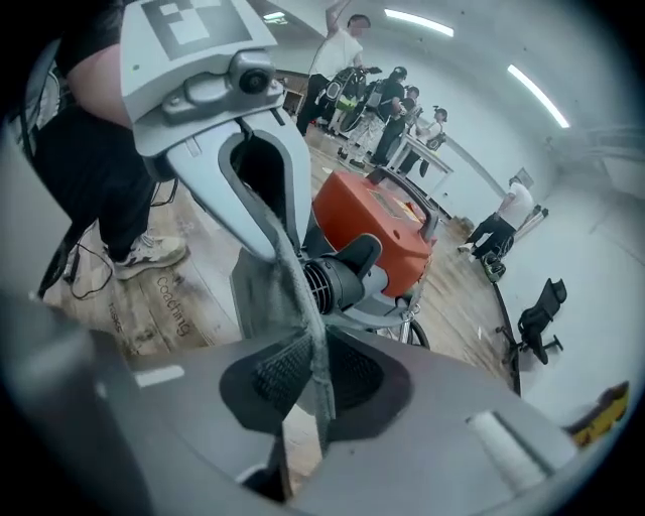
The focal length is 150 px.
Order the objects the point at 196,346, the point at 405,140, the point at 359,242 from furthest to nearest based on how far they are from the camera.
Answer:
the point at 405,140, the point at 196,346, the point at 359,242

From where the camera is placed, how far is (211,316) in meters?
0.362

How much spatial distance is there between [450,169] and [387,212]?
2326mm

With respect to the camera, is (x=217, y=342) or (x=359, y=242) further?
(x=217, y=342)

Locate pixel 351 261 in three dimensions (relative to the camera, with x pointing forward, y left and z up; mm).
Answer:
(152, -29, -11)

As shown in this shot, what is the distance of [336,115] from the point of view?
3.036 metres

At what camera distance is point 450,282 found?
3.804 ft

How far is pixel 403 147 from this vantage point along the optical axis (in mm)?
1844

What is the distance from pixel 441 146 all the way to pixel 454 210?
62.34 inches

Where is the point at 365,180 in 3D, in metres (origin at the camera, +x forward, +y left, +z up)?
(0.238, -0.072, 0.118)

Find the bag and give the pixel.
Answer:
[292, 292]

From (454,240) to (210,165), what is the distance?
10.377 ft

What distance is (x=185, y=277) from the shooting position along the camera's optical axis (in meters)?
0.386

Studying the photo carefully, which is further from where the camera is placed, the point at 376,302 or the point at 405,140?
the point at 405,140

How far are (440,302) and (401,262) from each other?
111.4cm

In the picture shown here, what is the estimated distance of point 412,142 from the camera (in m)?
1.651

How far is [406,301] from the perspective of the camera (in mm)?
214

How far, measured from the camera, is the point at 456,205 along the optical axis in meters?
3.015
